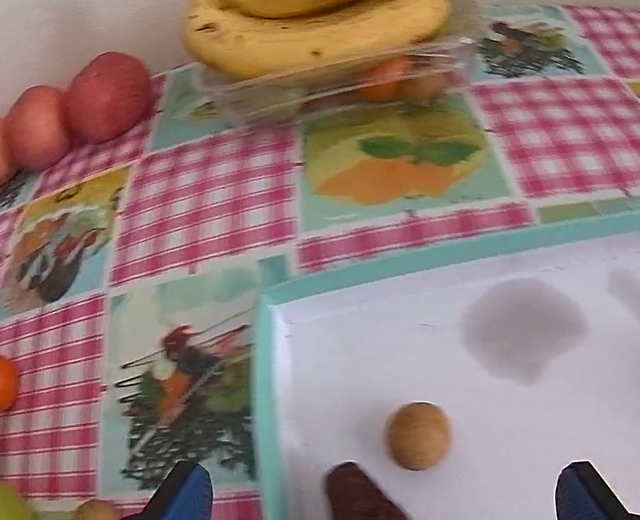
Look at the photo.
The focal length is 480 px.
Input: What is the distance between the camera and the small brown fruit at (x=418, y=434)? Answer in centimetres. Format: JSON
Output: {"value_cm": 16.2}
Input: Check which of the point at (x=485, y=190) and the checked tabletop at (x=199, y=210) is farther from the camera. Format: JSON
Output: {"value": "checked tabletop at (x=199, y=210)"}
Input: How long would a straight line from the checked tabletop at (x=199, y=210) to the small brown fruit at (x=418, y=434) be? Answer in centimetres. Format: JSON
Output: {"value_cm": 18.9}
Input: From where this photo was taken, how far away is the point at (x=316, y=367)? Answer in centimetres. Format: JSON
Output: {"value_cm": 20.8}
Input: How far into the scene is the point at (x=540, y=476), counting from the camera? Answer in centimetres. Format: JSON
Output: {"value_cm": 15.8}
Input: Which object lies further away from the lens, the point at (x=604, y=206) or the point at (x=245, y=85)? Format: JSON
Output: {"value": "point at (x=245, y=85)"}
